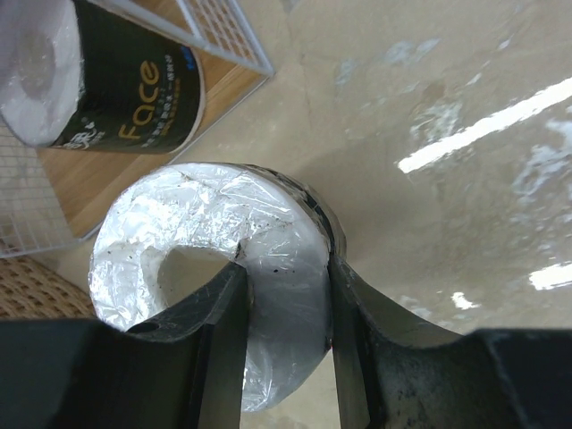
**In this picture, how far from the camera is the point at [390, 170], in cm? Just the number.**
23.9

**In this picture, how far from the camera is the point at [300, 87], in cm? Just the number.**
25.9

**In this picture, how far from the camera is the point at [556, 85], in cm? Just the number.**
19.3

**In this picture, how far from the camera is the point at [248, 66], in cm? Just the number.**
23.9

